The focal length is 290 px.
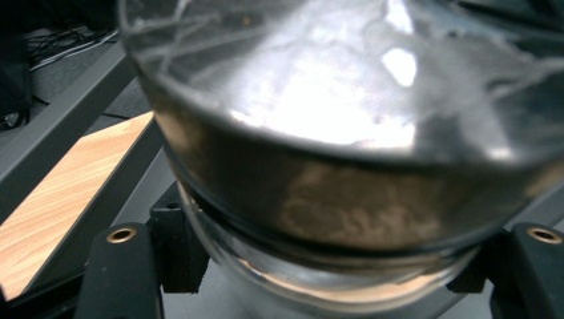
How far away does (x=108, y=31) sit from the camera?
192.6cm

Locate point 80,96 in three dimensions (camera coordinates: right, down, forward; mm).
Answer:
(-90, -28, 128)

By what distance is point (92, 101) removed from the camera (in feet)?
0.435

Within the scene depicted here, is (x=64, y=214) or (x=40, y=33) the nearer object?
(x=64, y=214)

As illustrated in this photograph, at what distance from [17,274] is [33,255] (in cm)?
1.7

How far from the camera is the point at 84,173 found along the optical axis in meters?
0.325

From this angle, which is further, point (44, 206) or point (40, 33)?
point (40, 33)

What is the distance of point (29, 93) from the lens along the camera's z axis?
1.453m

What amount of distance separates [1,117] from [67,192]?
1.508 meters

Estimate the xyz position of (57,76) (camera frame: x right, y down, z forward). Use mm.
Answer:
(-1274, -475, 1626)

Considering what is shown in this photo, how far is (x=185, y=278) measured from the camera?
0.245 feet

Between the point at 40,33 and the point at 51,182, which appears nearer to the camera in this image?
the point at 51,182

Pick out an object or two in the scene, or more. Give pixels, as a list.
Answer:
- silvery metal lid (313, 133)

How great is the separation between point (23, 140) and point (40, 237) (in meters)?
0.221

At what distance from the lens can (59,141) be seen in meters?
0.121

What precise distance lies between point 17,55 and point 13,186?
2.099m

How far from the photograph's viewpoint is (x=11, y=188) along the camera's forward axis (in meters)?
0.109

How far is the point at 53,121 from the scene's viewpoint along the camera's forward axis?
0.391 ft
